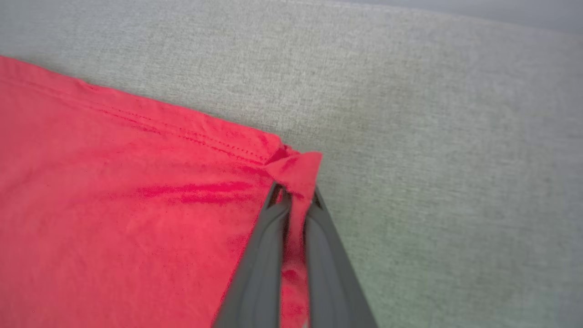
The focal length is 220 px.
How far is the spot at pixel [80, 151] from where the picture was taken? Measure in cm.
The depth is 15.0 cm.
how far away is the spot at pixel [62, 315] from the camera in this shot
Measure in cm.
Roughly 12.9 cm from the viewpoint.
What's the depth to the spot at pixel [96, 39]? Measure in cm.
About 17.6 cm.
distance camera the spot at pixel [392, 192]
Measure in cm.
13.3 cm from the camera.
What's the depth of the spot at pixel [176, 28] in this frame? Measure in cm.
That's 16.8 cm.
